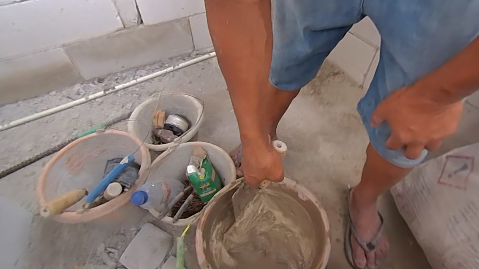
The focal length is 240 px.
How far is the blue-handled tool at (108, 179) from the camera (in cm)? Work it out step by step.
Opposite edges: (132, 154), (82, 206)
Actual size across the view ≈ 16.9 cm
Apparent size = √((132 − 82)² + (206 − 154)²) = 72 px
Depth = focal length × actual size / apparent size = 240 × 16.9 / 72 = 56.3 cm
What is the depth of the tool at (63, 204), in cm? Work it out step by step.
Opposite edges: (40, 214), (87, 191)
Actual size across the view ≈ 12.8 cm
Apparent size = √((87 − 40)² + (214 − 191)²) = 52 px
Depth = focal length × actual size / apparent size = 240 × 12.8 / 52 = 59.1 cm
